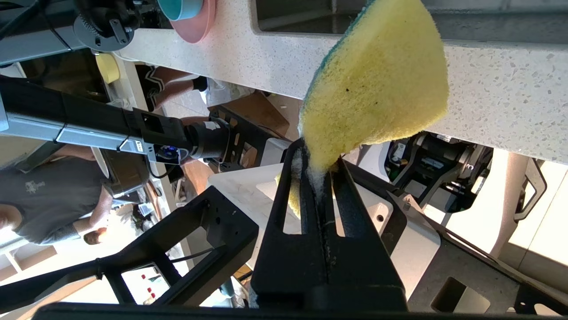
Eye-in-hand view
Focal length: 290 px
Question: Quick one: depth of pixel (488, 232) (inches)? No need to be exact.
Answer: About 38 inches.

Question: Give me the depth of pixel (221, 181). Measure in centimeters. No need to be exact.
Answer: About 37 centimeters.

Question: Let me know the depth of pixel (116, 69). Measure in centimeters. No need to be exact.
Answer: About 112 centimeters.

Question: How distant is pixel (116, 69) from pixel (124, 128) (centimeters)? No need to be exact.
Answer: About 82 centimeters.

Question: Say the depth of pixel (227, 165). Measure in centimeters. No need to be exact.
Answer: About 71 centimeters.

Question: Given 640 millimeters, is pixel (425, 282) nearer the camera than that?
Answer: Yes.

